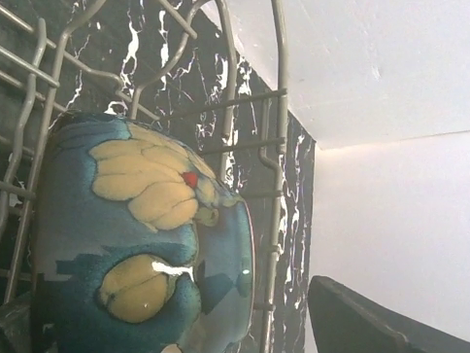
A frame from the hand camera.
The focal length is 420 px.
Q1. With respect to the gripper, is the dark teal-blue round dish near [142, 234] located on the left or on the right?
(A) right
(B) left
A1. B

